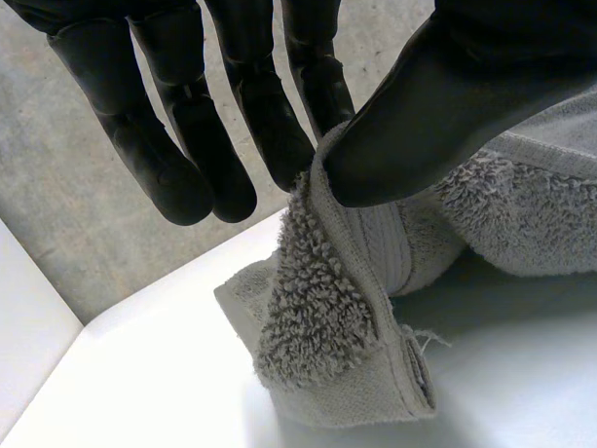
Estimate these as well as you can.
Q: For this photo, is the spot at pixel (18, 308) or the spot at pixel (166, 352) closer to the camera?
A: The spot at pixel (166, 352)
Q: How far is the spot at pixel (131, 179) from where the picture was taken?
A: 0.640 m
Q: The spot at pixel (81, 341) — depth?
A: 0.565 m
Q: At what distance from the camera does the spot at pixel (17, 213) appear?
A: 0.608 m
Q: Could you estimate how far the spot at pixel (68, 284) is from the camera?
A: 0.644 m
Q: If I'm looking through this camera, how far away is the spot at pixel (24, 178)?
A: 0.603 m
